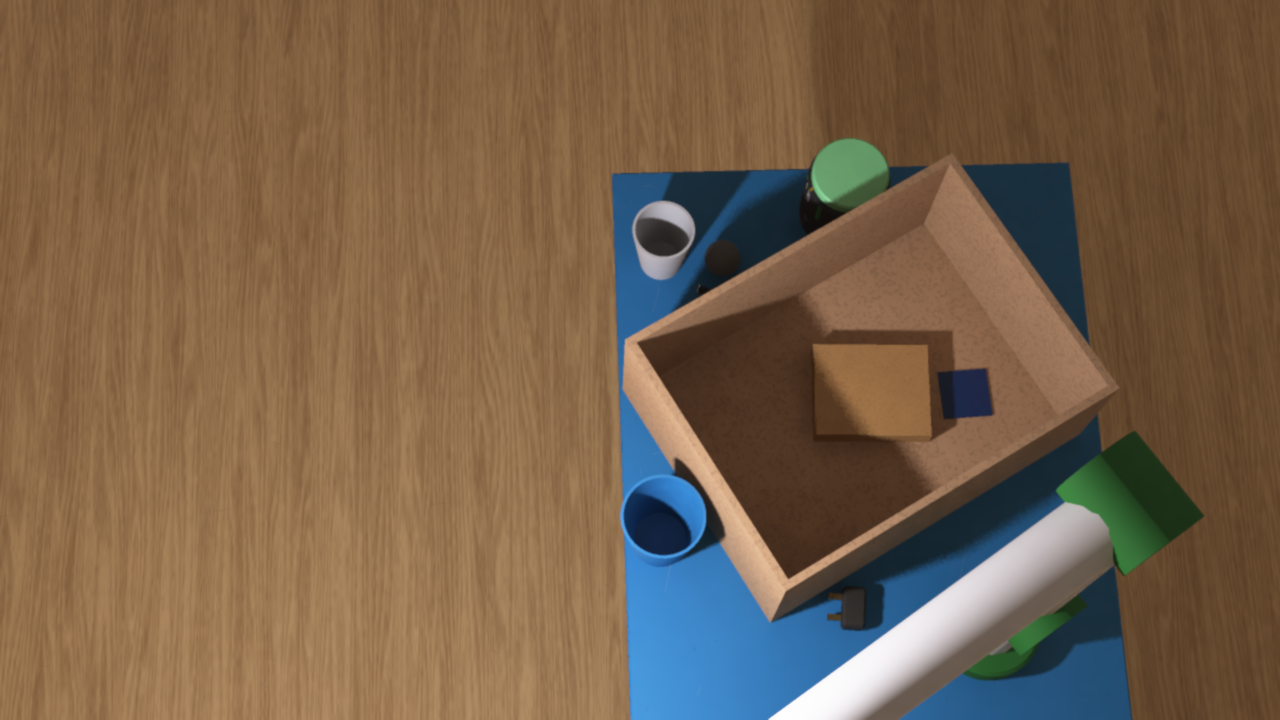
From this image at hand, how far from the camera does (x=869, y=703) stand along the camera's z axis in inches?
62.00

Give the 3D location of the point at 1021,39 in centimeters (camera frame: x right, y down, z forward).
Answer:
(59.7, -50.1, 302.8)

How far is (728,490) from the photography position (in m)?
1.904

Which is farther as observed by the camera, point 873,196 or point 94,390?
point 94,390

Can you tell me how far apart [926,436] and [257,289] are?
3.926 ft

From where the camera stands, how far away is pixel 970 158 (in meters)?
2.963

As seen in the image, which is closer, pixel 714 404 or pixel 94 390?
pixel 714 404

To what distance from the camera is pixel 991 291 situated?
82.67 inches

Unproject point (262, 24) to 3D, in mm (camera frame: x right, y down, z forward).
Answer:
(-586, -521, 3006)

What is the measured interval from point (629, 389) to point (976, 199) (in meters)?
0.417

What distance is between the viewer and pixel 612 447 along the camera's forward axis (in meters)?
2.808

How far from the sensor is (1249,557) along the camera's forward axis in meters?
2.779

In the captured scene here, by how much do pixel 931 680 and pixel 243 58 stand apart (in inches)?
70.93

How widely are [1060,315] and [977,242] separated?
14.1 cm

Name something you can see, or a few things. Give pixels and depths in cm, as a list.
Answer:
- cup [663,519]: 206.4 cm

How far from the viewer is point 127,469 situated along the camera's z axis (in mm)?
2782

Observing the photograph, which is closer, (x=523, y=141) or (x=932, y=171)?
(x=932, y=171)

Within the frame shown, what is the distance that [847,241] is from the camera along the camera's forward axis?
6.767 feet
